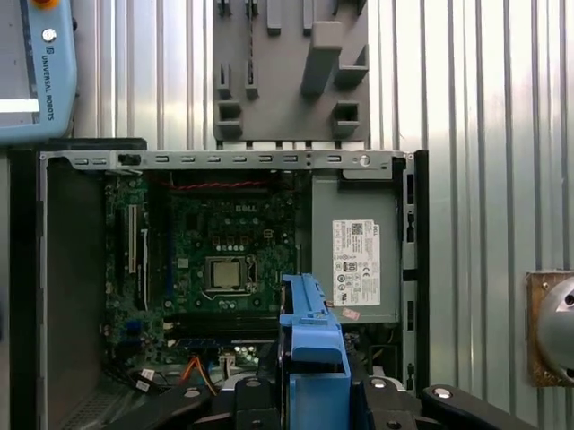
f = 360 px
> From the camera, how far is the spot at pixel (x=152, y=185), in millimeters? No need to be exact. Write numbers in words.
three hundred ninety-six millimetres
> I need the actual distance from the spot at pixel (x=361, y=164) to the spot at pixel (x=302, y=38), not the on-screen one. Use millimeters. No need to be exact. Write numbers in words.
two hundred fifty-three millimetres
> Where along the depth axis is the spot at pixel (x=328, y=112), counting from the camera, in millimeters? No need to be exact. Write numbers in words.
four hundred seventy-two millimetres
